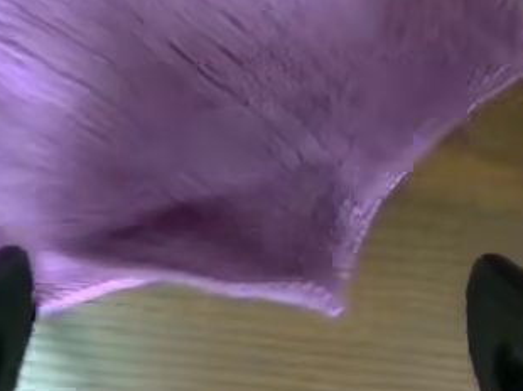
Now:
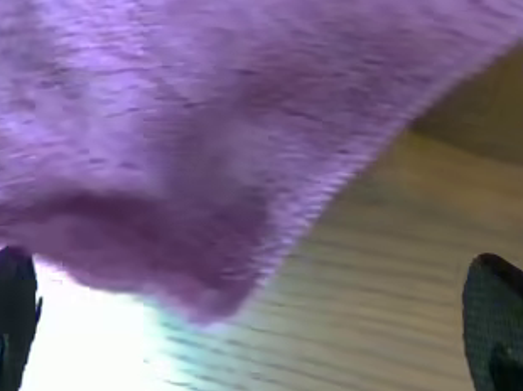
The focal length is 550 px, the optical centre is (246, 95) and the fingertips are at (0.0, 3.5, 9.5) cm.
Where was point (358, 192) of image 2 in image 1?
[396, 194]
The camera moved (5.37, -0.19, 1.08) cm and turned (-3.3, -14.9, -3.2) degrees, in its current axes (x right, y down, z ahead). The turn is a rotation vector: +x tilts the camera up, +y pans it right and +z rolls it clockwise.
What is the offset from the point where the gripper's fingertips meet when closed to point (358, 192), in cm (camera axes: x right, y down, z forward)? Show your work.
Match in image 1: (396, 194)
Lens distortion: small
Without the rotation = (396, 194) rotated by (3.3, 14.9, 3.2) degrees = (557, 184)
Shift in x = 557 - 358 = 199 px
Pixels from centre = 557 - 246 = 311 px
Depth = (focal length · move right - pixels from centre · move ahead) / shift = (550 · 5.37 - 311 · 1.08) / 199 = (2953.5 - 335.88) / 199 = 2617.62 / 199 = 13.2 cm
Right of the camera = (x - centre x) · depth / focal length = (358 - 246) · 13.2 / 550 = 2.7 cm
Down from the camera = (y - centre y) · depth / focal length = (192 - 95) · 13.2 / 550 = 2.3 cm
Offset = (right, down, depth) - fingertips = (2.7, 2.3, 13.2) - (0.0, 3.5, 9.5) = (2.7, -1.2, 3.7) cm
Is that point where the fingertips would close? no
